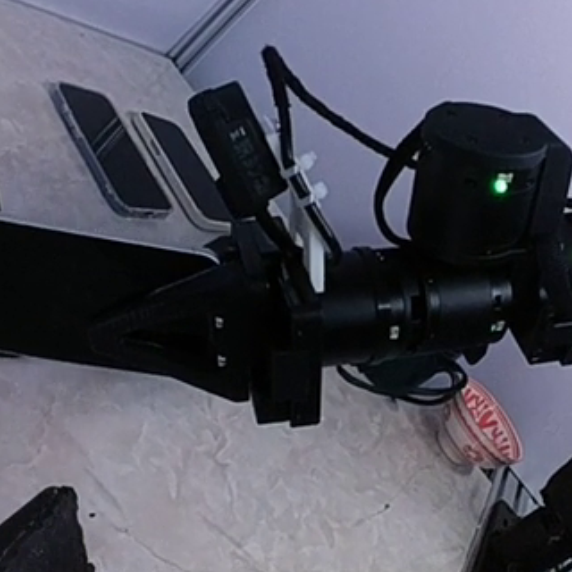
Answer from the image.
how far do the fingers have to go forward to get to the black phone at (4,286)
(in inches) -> 6.1 inches
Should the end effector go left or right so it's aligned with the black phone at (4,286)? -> Left
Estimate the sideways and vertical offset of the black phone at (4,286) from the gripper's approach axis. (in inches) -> 6.0 inches to the left; 2.2 inches down
